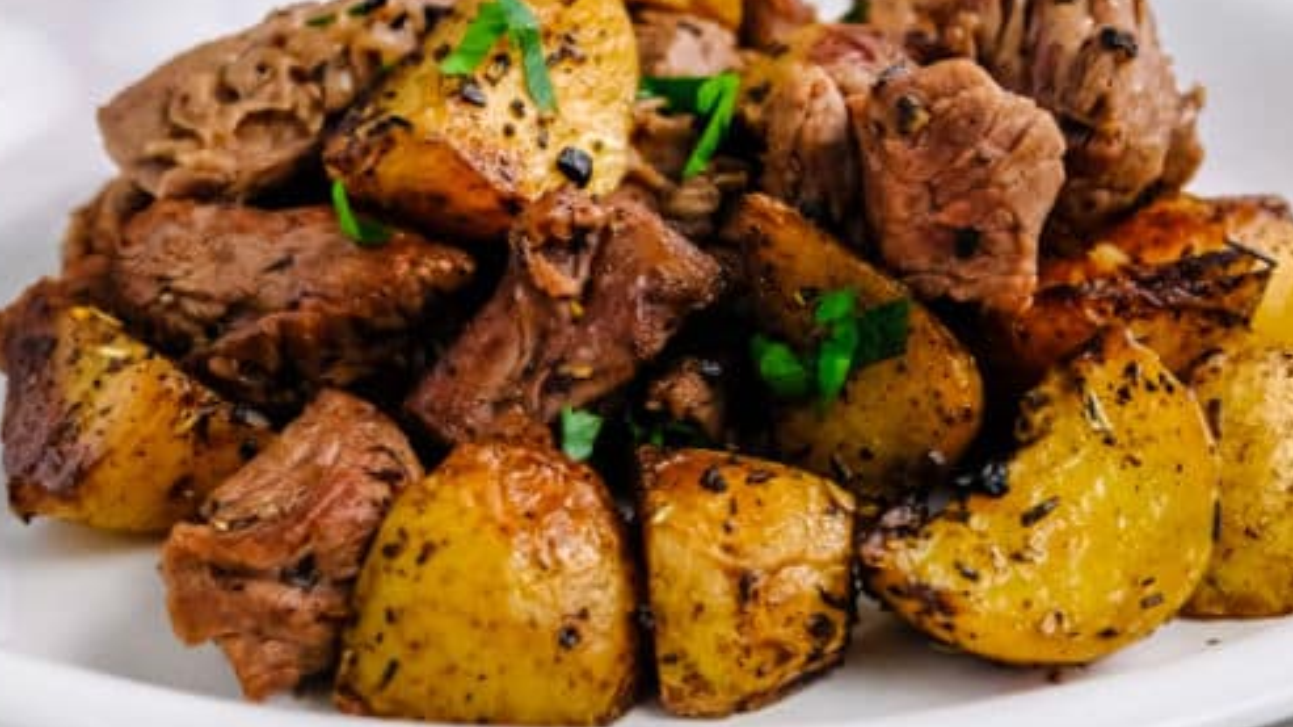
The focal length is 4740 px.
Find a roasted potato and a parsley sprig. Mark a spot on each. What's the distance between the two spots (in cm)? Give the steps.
Roasted potato: at (1066, 520), depth ≈ 53.8 cm
Parsley sprig: at (832, 347), depth ≈ 56.3 cm
Gap across the image ≈ 3.1 cm
Depth gap = 56.3 - 53.8 = 2.5 cm
Straight-line distance = √(gap across the image² + depth gap²) = √(3.1² + 2.5²) = 4.0 cm
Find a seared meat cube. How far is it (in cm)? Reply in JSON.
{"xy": [271, 87], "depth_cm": 60.2}
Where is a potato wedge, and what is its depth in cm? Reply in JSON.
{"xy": [1181, 287], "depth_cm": 58.0}
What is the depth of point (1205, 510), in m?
0.544
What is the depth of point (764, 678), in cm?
53.4
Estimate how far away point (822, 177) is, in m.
0.583
